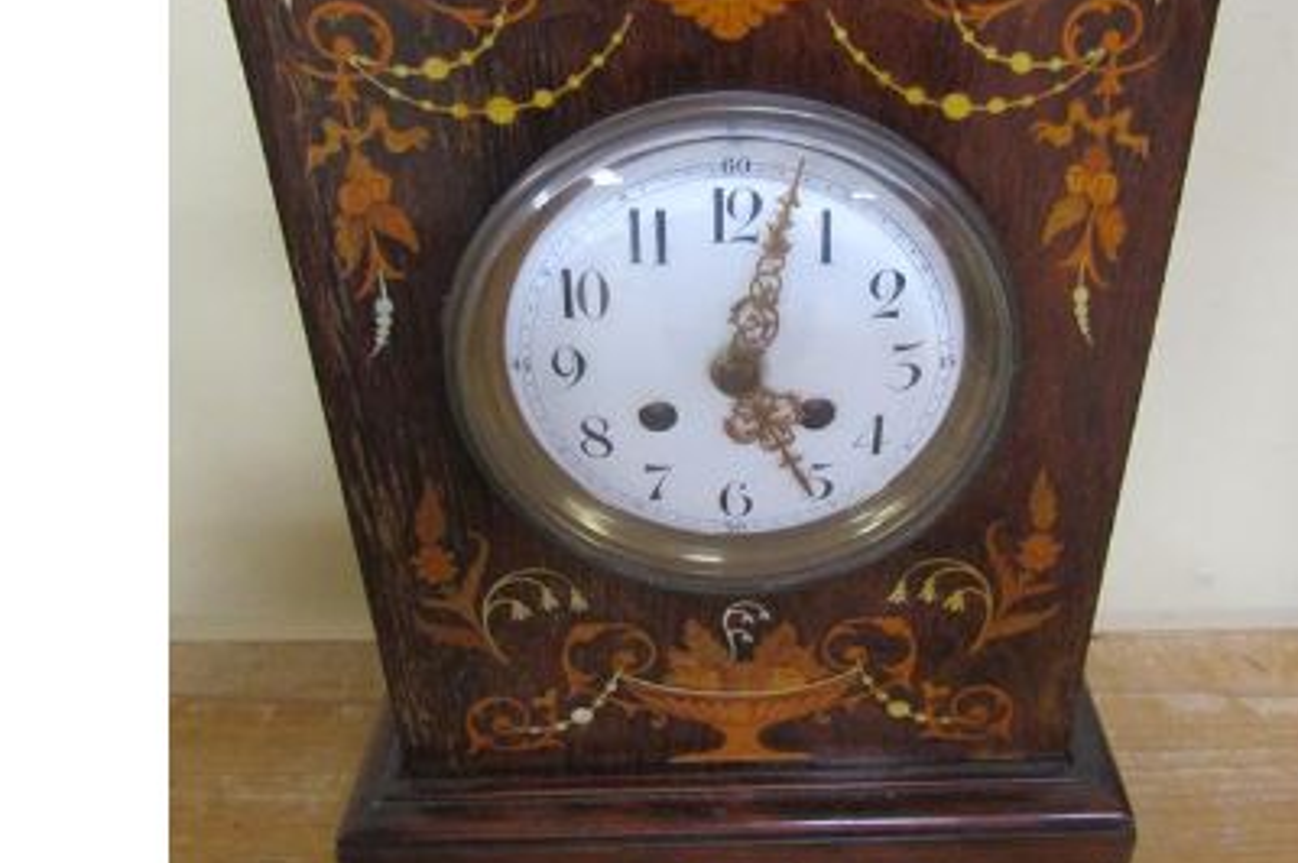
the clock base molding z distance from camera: 58 centimetres
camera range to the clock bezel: 54 centimetres
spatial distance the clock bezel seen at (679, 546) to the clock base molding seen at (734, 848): 10 centimetres
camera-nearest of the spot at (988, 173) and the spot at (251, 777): The spot at (988, 173)
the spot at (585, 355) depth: 51 centimetres
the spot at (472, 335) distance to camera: 51 centimetres
